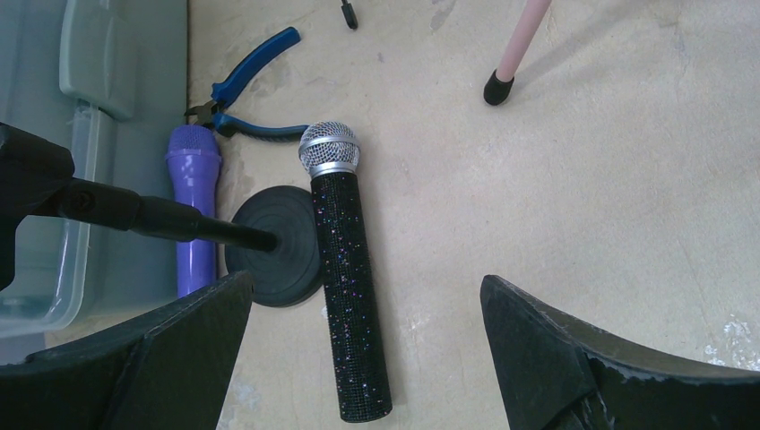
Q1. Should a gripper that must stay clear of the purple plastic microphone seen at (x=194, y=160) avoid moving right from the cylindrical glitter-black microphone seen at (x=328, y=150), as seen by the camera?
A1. no

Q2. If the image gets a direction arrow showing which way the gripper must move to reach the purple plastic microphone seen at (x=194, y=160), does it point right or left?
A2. left

